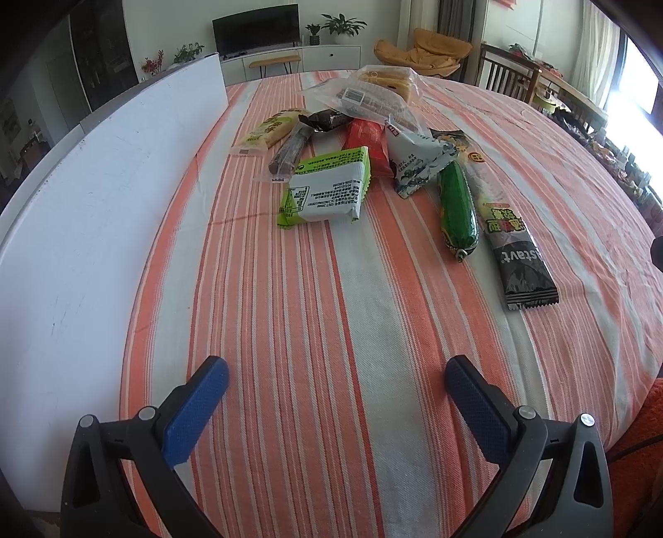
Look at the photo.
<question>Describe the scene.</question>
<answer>Several colorful packages are piled on a surface covered with striped fabric, with two dark gripper fingers reaching in from the bottom. Behind it is a bright room with a TV, plants, a tan armchair and wooden furniture. A white panel runs along the left side, and daylight comes in from the right.</answer>
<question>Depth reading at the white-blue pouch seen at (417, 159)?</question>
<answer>16.1 centimeters</answer>
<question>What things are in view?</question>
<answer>A pile of packaged items on striped fabric, two gripper fingers, a TV on a white cabinet, potted plants, a tan armchair, a wooden chair and curtains.</answer>
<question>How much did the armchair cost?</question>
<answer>Can't tell from the photo.</answer>
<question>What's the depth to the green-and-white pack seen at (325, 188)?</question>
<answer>14.5 centimeters</answer>
